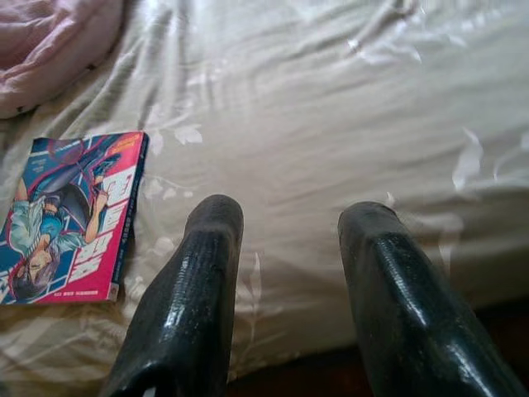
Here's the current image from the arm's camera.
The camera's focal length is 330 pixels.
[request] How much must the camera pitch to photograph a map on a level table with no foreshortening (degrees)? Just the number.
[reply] 30
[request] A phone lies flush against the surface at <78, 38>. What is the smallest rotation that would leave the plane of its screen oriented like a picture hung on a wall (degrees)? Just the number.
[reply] 19
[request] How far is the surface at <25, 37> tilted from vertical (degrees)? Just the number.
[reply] 46
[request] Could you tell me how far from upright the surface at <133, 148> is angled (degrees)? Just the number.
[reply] 87
